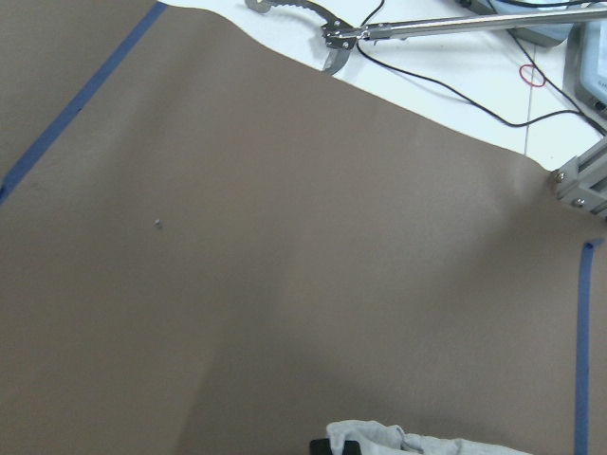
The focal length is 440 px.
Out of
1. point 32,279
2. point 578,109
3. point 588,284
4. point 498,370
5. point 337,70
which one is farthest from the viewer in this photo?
point 578,109

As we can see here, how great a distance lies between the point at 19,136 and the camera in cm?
28.8

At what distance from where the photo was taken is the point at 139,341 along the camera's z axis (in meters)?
0.251

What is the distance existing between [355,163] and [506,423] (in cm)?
20.6

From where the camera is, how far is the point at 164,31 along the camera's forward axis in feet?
1.168

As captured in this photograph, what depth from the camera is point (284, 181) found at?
0.320m

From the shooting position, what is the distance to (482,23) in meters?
0.563

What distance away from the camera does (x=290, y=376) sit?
0.852 feet

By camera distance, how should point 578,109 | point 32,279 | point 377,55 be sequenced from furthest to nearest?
point 578,109, point 377,55, point 32,279

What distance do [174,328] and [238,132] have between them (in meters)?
0.151

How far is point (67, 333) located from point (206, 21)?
0.271m

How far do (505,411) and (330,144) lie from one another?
222 millimetres

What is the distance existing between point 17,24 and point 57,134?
107 millimetres

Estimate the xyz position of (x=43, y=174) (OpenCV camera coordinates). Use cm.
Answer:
(-16.6, -3.5, 28.0)

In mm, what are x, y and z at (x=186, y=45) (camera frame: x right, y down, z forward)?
(-95, -148, 355)

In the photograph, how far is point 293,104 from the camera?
35.4 cm

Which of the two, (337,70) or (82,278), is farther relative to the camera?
(337,70)

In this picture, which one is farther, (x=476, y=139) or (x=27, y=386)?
(x=476, y=139)

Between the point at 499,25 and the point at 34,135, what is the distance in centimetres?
55.3

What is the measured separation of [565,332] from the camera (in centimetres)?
31.9

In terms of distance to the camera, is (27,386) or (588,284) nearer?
(27,386)

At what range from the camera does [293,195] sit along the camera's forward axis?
31.7cm

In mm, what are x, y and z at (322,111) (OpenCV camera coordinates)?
(15, -96, 358)
